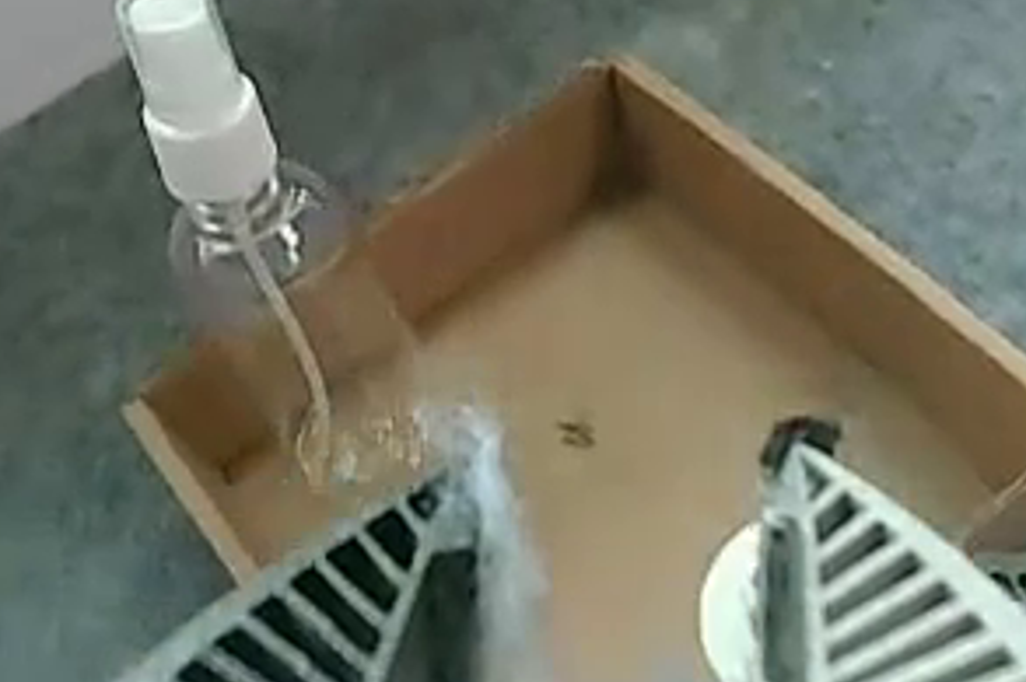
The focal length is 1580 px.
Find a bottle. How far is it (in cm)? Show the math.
Location: (271, 267)
Endpoints: (175, 282), (341, 199)
Apparent span = √((341 − 175)² + (282 − 199)²) = 186 px
Actual span ≈ 3.8 cm
Depth = focal length × actual span / apparent span = 1580 × 3.8 / 186 = 32.3 cm
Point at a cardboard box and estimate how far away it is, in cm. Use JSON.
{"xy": [646, 292], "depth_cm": 40.0}
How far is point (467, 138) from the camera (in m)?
0.450
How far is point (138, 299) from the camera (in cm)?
44.0
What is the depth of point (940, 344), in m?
0.336
